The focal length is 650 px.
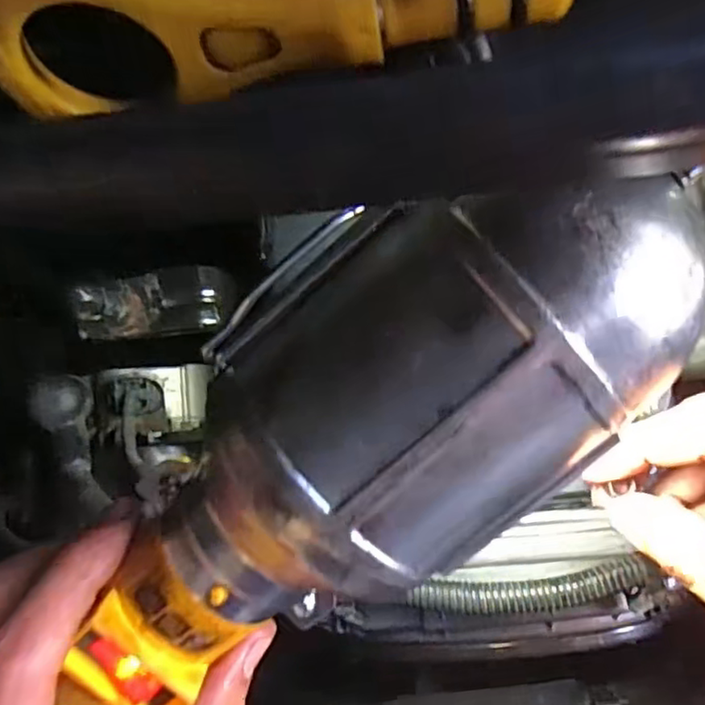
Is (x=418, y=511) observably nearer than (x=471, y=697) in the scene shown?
Yes

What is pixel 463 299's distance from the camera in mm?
136

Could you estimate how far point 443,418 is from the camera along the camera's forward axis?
0.14m

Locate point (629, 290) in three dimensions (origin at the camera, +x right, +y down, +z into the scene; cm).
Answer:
(6.6, -1.5, 15.0)

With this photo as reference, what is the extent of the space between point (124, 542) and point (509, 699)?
0.26m

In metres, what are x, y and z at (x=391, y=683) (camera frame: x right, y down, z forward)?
(0.025, 0.203, 0.389)

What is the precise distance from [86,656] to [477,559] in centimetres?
18.1

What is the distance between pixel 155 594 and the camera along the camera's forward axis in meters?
0.18

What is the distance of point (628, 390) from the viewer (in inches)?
5.55

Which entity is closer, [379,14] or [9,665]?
[379,14]

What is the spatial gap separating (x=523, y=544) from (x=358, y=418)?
0.625ft

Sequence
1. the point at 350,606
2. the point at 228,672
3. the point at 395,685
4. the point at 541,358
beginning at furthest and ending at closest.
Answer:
the point at 395,685
the point at 350,606
the point at 228,672
the point at 541,358

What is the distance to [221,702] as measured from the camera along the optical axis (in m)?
0.19

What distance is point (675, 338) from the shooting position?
0.14 m

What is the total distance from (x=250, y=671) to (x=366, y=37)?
17.8 cm

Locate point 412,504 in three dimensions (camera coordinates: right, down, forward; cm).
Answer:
(1.4, 3.5, 14.6)

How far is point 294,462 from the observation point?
0.479 feet

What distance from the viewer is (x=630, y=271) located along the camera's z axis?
150 millimetres

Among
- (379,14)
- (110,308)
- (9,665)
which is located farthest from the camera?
(110,308)

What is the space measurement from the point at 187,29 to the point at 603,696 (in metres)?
0.38

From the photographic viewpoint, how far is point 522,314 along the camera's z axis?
13.3cm

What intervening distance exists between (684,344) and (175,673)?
15.7cm

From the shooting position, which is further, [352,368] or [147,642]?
[147,642]
